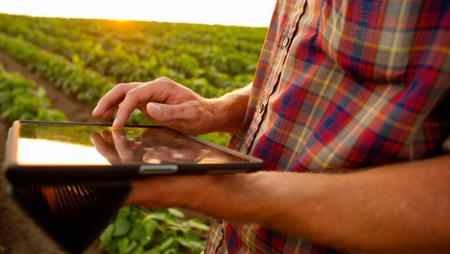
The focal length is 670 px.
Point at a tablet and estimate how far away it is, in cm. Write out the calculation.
Location: (111, 153)
Edges: (7, 151), (262, 162)
Apparent span = √((262 − 7)² + (162 − 151)²) = 255 px
Physical span ≈ 24.0 cm
Distance = focal length × physical span ÷ apparent span = 670 × 24.0 ÷ 255 = 63.1 cm
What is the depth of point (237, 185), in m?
0.637
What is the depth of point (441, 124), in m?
0.665
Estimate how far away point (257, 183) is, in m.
0.644
